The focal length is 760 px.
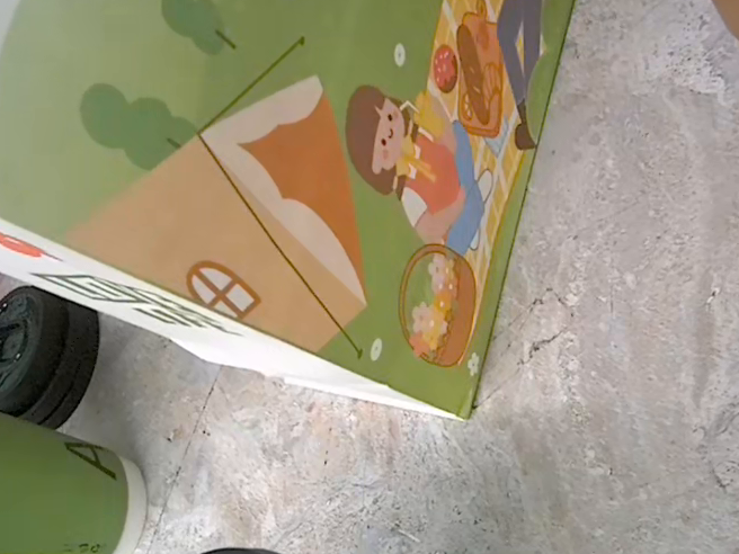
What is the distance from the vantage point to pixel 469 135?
0.962ft

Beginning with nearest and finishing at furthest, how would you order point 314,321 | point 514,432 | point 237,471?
point 314,321 < point 514,432 < point 237,471

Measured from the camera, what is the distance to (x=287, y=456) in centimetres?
35.8

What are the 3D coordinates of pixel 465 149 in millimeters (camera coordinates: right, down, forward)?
(38, -42, 292)

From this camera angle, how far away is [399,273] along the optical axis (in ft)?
0.87

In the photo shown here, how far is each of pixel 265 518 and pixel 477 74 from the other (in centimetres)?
20.5

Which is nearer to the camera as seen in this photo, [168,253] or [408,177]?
[168,253]

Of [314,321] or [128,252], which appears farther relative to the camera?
[314,321]

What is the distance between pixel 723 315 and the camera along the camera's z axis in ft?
0.83

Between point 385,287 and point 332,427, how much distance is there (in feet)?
0.35

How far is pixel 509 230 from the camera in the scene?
0.32m

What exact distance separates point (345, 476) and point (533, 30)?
0.628ft

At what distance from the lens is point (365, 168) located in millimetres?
252

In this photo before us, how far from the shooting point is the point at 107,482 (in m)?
0.39

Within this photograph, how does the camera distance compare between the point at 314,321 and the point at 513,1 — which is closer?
the point at 314,321

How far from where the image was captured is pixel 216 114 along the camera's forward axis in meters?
0.21

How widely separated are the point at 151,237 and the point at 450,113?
0.419 feet

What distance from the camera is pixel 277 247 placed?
22.7 cm

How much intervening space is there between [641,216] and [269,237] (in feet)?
0.48

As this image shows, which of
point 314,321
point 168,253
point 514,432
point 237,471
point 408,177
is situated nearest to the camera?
point 168,253

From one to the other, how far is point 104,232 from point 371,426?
0.567ft

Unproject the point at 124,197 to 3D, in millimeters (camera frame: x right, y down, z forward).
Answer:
(-55, -15, 191)

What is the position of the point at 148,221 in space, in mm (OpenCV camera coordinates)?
(-52, -11, 196)
